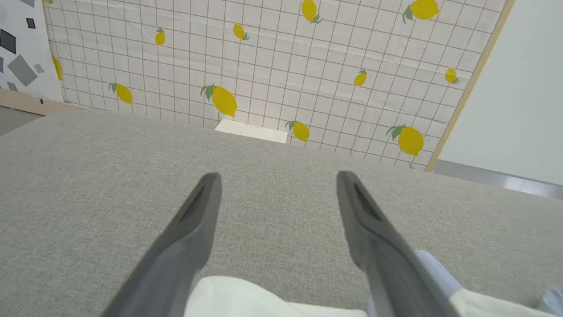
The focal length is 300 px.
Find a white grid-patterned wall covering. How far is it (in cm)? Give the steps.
Location: (286, 70)
Opposite edges: (44, 4), (467, 83)
Size in pixels = √((467 - 44)² + (83 - 4)²) = 430 px
Real size ≈ 125.7 cm
Depth = focal length × real size / size in pixels = 300 × 125.7 / 430 = 87.7 cm
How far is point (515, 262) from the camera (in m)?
0.275
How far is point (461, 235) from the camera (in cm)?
29.8
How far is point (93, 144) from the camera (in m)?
0.357
